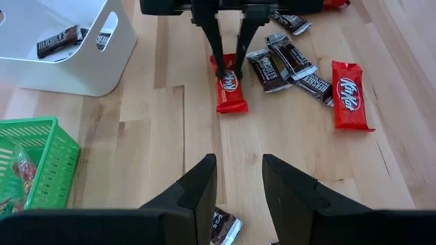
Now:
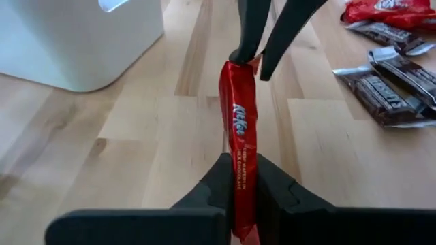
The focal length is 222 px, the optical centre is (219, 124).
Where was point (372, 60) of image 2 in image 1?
[268, 44]
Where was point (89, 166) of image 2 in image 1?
[120, 137]
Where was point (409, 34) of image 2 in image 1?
[296, 17]
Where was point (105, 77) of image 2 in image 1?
[111, 84]
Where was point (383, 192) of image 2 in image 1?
[256, 126]
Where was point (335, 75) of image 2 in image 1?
[247, 58]
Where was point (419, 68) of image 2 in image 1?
[292, 48]
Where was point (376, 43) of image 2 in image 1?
[279, 24]
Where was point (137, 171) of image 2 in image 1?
[144, 135]
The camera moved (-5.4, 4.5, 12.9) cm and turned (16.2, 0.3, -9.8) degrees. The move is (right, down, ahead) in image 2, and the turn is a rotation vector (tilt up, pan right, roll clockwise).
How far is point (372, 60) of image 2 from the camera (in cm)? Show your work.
Same point in image 1: (268, 44)
Lens distortion: small
With the camera's turn undone = (268, 44) rotated by (-16.2, -0.3, 9.8) degrees = (271, 118)
Disparity in x = 271 - 372 = -101 px
Pixels from centre = 271 - 219 = 52 px
Depth = (focal length × move right - pixels from centre × move ahead) / disparity = (222 × (-5.4) - 52 × 12.9) / (-101) = (-1198.8 - 670.8) / (-101) = -1869.6 / (-101) = 18.5 cm
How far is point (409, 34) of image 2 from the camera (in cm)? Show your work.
Same point in image 1: (296, 17)
Lens distortion: small
With the camera's turn undone = (296, 17) rotated by (-16.2, -0.3, 9.8) degrees = (299, 99)
Disparity in x = 299 - 409 = -110 px
Pixels from centre = 299 - 219 = 80 px
Depth = (focal length × move right - pixels from centre × move ahead) / disparity = (222 × (-5.4) - 80 × 12.9) / (-110) = (-1198.8 - 1032) / (-110) = -2230.8 / (-110) = 20.3 cm
